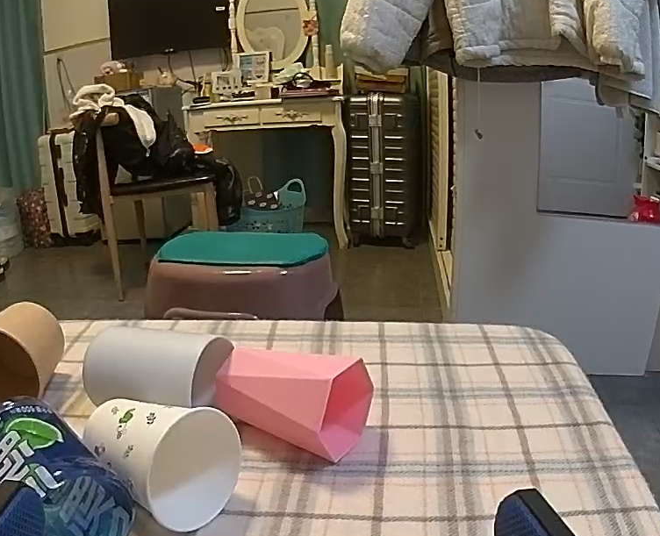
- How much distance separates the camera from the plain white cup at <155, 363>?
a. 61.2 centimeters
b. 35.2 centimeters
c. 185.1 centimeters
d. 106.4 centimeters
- b
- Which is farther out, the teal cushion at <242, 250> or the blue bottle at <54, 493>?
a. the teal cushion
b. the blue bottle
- a
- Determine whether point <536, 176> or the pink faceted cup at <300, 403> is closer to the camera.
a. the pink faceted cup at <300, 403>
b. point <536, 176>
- a
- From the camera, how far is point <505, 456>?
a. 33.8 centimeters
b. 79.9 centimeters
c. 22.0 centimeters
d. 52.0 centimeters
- a
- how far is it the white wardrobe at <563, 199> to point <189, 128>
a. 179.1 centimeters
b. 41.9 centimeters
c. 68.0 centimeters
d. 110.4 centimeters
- a
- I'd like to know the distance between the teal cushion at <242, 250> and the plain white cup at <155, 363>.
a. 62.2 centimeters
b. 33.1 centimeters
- a
